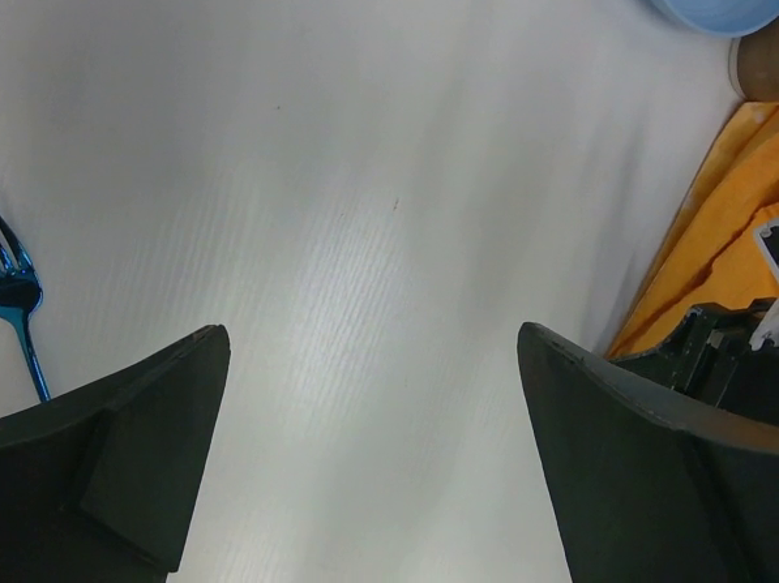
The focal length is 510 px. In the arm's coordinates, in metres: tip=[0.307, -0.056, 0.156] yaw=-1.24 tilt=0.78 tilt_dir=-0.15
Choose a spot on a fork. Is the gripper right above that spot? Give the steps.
Fork: at (3, 283)
Going straight down, the gripper lands at: (266, 259)
Gap right in the image ≈ -0.121 m
Gap up in the image ≈ -0.002 m
Image right, in the arm's axes = (cos(yaw), sin(yaw)) = (cos(-1.24), sin(-1.24)) = (0.325, -0.946)
Image up, in the arm's axes = (-sin(yaw), cos(yaw)) = (0.946, 0.325)
Move = gap right × image right + gap up × image up = -0.121 × (0.325, -0.946) + (-0.002) × (0.946, 0.325) = (-0.041, 0.114) m
New position = tip + move = (0.307, -0.056) + (-0.041, 0.114) = (0.266, 0.058) m
Length of the move = √((-0.041)² + 0.114²) = 0.121 m
Lined up (within 0.02 m)? 0.121 ≥ 0.02, so no
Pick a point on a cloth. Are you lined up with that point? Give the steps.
Cloth: at (714, 257)
Going straight down, the gripper lands at: (266, 259)
Gap right in the image ≈ 0.367 m
Gap up in the image ≈ -0.025 m
Image right, in the arm's axes = (cos(yaw), sin(yaw)) = (cos(-1.24), sin(-1.24)) = (0.325, -0.946)
Image up, in the arm's axes = (-sin(yaw), cos(yaw)) = (0.946, 0.325)
Move = gap right × image right + gap up × image up = 0.367 × (0.325, -0.946) + (-0.025) × (0.946, 0.325) = (0.096, -0.355) m
New position = tip + move = (0.307, -0.056) + (0.096, -0.355) = (0.403, -0.411) m
Length of the move = √(0.096² + (-0.355)²) = 0.368 m
Lined up (within 0.02 m)? 0.368 ≥ 0.02, so no
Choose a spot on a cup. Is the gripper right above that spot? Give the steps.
Cup: at (760, 68)
Going straight down, the gripper lands at: (266, 259)
Gap right in the image ≈ 0.365 m
Gap up in the image ≈ 0.120 m
Image right, in the arm's axes = (cos(yaw), sin(yaw)) = (cos(-1.24), sin(-1.24)) = (0.325, -0.946)
Image up, in the arm's axes = (-sin(yaw), cos(yaw)) = (0.946, 0.325)
Move = gap right × image right + gap up × image up = 0.365 × (0.325, -0.946) + 0.120 × (0.946, 0.325) = (0.232, -0.306) m
New position = tip + move = (0.307, -0.056) + (0.232, -0.306) = (0.539, -0.362) m
Length of the move = √(0.232² + (-0.306)²) = 0.384 m
Lined up (within 0.02 m)? 0.384 ≥ 0.02, so no
